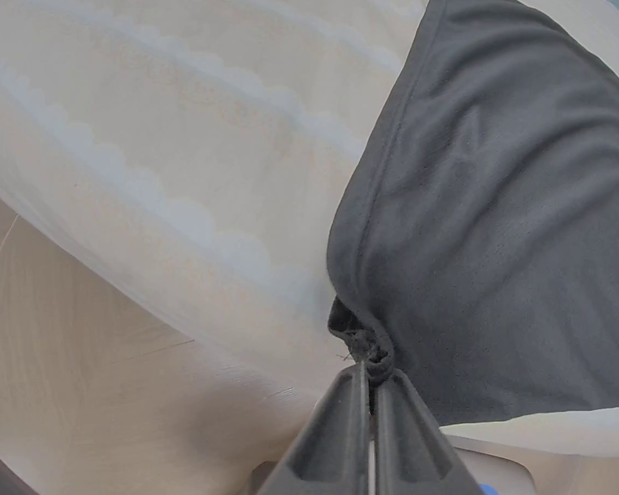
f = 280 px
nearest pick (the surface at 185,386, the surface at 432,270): the surface at 432,270
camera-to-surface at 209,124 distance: 14 cm
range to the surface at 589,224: 12 cm
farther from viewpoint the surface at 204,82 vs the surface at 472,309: the surface at 204,82
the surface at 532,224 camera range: 12 cm
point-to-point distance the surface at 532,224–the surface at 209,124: 18 cm
